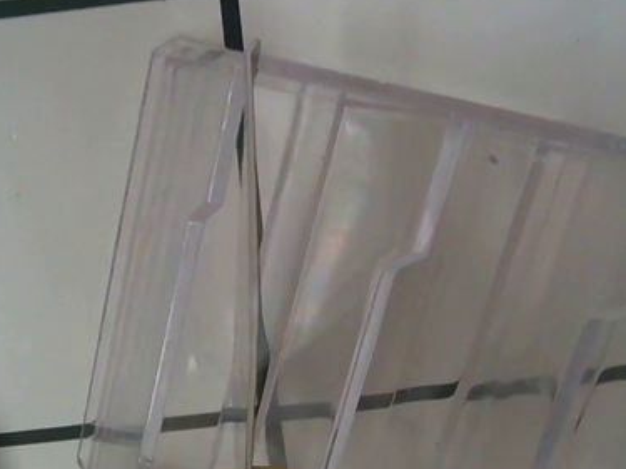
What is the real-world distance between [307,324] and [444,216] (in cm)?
4.0

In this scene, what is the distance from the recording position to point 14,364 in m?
0.150

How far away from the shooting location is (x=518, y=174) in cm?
15.6

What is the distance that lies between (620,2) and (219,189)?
95mm

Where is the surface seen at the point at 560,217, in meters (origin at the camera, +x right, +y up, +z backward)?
(0.056, 0.004, -0.160)

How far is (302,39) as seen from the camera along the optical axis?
14.4cm

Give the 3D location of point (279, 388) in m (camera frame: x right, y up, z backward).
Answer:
(-0.008, -0.037, -0.157)

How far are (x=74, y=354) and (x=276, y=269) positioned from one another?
0.053 meters

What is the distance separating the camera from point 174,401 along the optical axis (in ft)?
0.512

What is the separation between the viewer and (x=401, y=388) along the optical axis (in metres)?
0.162

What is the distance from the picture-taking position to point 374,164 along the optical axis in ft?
0.493

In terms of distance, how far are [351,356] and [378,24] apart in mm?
75

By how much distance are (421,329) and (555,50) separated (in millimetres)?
68

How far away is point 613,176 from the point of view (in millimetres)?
160

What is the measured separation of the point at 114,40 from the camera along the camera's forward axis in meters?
0.139

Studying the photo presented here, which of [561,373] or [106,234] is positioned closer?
[106,234]

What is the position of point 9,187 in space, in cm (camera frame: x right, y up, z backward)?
(-6.8, 1.1, -14.2)

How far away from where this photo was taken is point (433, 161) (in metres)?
0.152

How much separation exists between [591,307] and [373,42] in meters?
0.082
